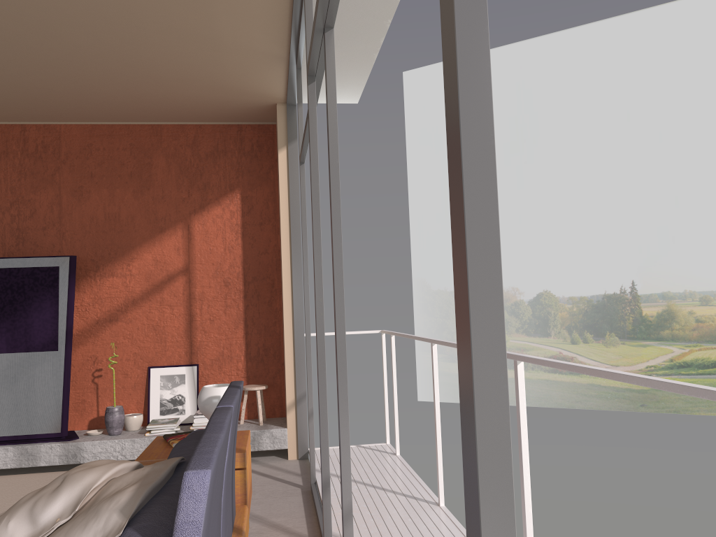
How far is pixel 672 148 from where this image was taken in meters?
19.1

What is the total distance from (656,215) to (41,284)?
60.7ft

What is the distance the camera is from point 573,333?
20.5 m

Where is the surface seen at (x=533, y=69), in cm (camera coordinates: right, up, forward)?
(607, 690, 2149)

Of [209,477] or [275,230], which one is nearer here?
[209,477]

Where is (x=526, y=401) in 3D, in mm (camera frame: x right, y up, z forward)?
(5785, -4563, 21242)

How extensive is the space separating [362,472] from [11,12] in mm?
3822

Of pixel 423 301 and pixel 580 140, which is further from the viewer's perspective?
pixel 423 301

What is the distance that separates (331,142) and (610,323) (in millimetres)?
19519

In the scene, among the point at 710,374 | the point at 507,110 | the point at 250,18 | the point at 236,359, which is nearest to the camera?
the point at 250,18

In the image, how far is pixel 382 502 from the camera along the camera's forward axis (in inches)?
153

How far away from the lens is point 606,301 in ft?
65.6

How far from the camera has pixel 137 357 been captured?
19.1 feet

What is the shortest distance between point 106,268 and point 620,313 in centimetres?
1765

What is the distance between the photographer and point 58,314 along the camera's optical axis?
5.36 metres

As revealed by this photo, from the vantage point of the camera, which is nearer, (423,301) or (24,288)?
(24,288)

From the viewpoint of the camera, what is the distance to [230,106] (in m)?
5.62

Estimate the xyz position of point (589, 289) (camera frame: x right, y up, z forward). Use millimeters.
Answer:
(7579, -697, 20275)

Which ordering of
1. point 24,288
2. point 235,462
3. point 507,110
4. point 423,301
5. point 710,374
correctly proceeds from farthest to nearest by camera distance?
point 423,301, point 507,110, point 710,374, point 24,288, point 235,462

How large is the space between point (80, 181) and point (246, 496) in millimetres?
3895

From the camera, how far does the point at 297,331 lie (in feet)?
17.9

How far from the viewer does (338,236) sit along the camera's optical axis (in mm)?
2332

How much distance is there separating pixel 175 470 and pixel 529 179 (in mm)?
20677
